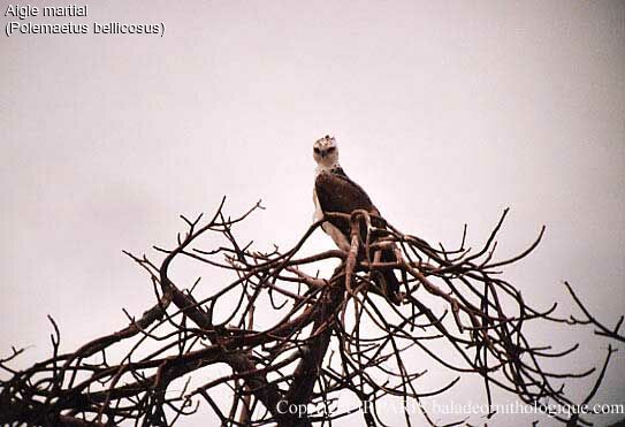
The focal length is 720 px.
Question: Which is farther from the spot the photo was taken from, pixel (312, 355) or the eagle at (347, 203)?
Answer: the eagle at (347, 203)

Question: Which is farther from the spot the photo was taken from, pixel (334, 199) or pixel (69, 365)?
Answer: pixel (334, 199)

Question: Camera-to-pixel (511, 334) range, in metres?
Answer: approx. 1.75 metres

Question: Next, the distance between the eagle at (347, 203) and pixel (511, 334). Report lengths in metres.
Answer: approx. 1.36 metres

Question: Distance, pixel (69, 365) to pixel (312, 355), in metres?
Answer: approx. 0.63 metres

